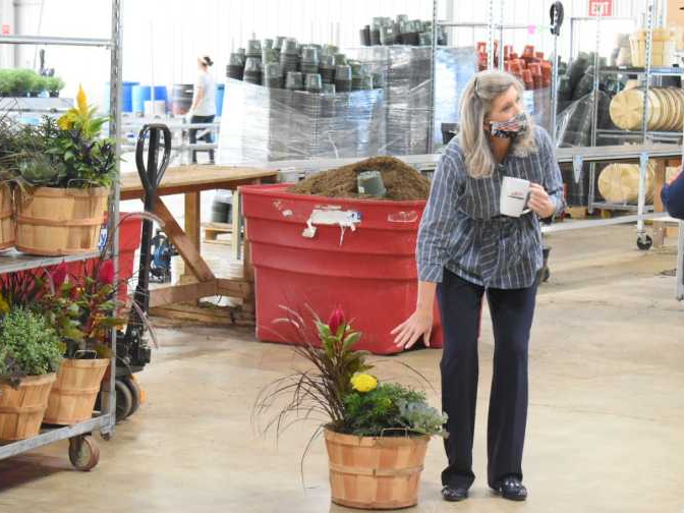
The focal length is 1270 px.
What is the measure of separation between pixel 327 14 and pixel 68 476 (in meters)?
17.5

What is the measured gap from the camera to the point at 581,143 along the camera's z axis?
12.0 metres

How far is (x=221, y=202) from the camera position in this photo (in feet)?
35.1

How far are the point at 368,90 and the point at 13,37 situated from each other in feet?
17.3

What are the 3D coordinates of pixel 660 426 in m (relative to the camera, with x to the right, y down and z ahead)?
(1.25, 0.67, 4.98)

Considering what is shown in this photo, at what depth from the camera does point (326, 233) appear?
20.4ft

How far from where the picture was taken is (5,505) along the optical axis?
3.89m

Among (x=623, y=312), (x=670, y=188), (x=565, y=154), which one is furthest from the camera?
(x=565, y=154)

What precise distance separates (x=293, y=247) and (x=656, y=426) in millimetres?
2131

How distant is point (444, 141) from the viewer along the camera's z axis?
9451 millimetres

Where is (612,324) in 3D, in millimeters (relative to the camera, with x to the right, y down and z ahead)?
(1572, 394, 7373)

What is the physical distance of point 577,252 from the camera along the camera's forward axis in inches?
426

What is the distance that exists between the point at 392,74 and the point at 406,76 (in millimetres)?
114

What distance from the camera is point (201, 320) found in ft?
23.8

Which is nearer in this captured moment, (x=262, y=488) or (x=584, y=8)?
(x=262, y=488)

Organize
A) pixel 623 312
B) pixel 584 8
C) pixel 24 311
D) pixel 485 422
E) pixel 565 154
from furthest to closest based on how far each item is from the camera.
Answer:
pixel 584 8, pixel 565 154, pixel 623 312, pixel 485 422, pixel 24 311

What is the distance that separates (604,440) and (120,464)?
70.6 inches

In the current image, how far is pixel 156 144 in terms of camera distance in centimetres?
481

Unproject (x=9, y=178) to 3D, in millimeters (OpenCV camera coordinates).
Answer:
(-1029, -241, 3951)

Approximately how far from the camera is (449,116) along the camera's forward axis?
9716mm

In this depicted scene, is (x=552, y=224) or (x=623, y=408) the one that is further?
(x=552, y=224)

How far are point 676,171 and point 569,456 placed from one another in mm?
1230
